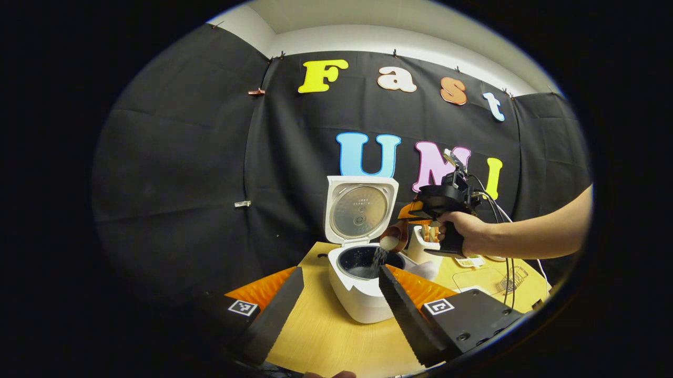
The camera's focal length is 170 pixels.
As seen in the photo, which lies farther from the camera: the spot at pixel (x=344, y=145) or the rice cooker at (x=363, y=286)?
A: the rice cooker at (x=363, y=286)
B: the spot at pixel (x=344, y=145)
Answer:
B: the spot at pixel (x=344, y=145)
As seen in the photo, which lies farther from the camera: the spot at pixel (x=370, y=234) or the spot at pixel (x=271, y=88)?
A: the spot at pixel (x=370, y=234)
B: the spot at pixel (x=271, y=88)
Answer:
B: the spot at pixel (x=271, y=88)
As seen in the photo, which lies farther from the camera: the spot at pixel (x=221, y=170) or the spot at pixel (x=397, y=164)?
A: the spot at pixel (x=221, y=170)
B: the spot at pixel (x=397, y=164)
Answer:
B: the spot at pixel (x=397, y=164)
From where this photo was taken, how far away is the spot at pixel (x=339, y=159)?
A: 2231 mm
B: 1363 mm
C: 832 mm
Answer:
C: 832 mm
